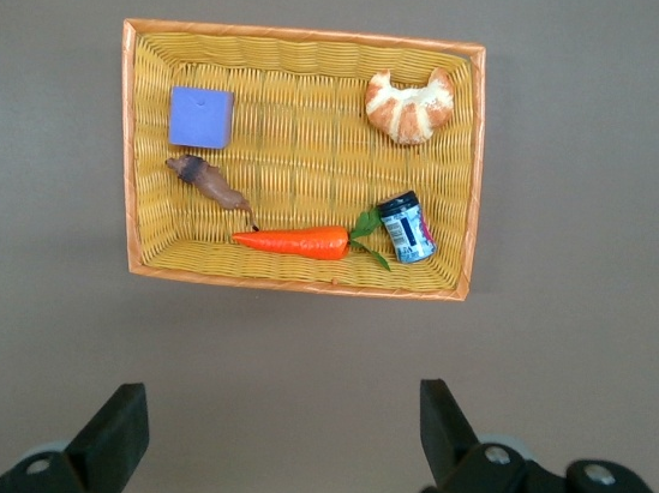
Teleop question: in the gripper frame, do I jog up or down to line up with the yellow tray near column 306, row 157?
Up
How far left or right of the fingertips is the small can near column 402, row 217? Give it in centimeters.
Right 11.4 centimeters
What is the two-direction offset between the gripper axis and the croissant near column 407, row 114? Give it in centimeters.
Right 11.6 centimeters and up 13.4 centimeters
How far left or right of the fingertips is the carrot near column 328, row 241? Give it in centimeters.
Right 2.9 centimeters
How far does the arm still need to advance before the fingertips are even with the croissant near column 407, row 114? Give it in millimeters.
Approx. 368 millimeters
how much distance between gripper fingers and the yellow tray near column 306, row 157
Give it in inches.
Approx. 16.9 inches
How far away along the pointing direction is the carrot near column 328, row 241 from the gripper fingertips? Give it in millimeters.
Approx. 392 millimeters
